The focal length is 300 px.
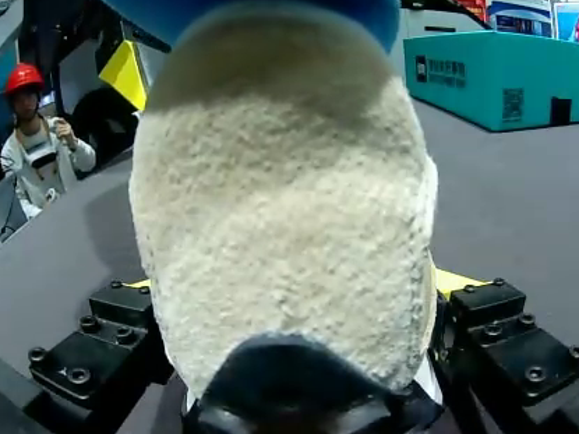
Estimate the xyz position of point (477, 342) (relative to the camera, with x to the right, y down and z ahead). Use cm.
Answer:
(4.7, 3.5, 6.0)

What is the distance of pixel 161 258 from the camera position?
5.5 cm

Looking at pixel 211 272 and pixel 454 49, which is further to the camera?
pixel 454 49

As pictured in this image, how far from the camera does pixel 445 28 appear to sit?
1.997 m

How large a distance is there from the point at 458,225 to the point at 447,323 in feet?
0.404

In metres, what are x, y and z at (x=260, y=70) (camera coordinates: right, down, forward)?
(-0.005, -0.026, 0.048)

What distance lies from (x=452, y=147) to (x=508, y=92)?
13.1cm

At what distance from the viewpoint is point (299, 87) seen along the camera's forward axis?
48mm

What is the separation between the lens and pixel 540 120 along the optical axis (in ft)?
1.005

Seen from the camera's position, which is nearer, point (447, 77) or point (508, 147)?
point (508, 147)

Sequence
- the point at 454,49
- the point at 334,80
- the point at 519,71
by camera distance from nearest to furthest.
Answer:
the point at 334,80 < the point at 519,71 < the point at 454,49

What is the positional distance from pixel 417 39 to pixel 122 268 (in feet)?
2.064

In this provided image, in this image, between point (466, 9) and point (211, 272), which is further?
point (466, 9)

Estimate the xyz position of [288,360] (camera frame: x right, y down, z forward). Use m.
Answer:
(-0.001, 0.026, 0.048)

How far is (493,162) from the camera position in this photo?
0.819 feet

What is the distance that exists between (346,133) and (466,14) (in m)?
3.084

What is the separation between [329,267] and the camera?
0.049 meters

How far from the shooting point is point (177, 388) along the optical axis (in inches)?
4.22

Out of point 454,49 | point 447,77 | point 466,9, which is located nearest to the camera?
point 454,49

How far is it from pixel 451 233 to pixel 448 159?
5.35 inches

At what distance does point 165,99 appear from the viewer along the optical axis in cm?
5.1

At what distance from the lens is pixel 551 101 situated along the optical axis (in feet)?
0.949

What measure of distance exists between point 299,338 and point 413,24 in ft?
9.155
